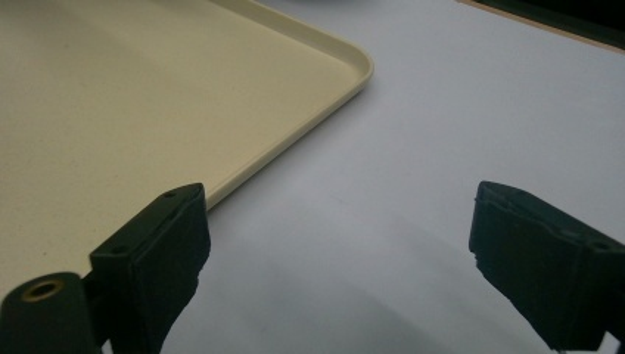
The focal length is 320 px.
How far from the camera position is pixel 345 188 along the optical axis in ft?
0.54

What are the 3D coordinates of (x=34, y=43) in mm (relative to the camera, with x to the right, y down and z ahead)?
(-180, -86, 207)

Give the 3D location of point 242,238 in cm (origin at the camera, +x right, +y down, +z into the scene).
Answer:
(-3.0, 2.6, 13.7)

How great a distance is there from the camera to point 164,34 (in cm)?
23.8

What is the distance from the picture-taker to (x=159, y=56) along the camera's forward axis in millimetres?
218

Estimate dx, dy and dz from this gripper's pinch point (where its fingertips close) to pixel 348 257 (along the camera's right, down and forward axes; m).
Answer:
(0.007, 0.028, 0.026)

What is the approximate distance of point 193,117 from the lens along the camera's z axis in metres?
0.18

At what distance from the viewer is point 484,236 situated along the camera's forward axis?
0.287 ft

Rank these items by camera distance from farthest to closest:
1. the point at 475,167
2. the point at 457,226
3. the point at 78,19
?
the point at 78,19
the point at 475,167
the point at 457,226

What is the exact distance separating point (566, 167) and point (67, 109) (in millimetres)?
298

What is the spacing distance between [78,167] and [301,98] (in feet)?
0.42

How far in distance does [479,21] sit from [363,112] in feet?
0.82

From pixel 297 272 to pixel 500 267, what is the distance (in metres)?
0.07

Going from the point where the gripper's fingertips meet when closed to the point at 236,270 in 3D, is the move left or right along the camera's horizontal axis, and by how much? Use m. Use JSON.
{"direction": "left", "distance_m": 0.039}

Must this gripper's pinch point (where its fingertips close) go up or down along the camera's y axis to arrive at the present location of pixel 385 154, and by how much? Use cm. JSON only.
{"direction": "up", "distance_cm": 2.0}

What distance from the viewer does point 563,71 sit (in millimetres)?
297

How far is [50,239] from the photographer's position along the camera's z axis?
0.12 meters

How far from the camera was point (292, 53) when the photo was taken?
24.5 centimetres

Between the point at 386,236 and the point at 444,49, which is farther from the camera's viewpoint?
the point at 444,49

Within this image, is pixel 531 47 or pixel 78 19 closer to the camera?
pixel 78 19

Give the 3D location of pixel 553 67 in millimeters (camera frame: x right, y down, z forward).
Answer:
(228, -104, 300)

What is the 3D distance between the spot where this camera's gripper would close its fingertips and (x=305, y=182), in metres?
0.05

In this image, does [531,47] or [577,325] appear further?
[531,47]

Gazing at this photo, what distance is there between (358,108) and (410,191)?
7.1 cm

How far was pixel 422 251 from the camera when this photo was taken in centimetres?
14.5

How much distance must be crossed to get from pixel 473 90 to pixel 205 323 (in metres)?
0.25

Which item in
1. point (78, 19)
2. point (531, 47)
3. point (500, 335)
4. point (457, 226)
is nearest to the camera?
point (500, 335)
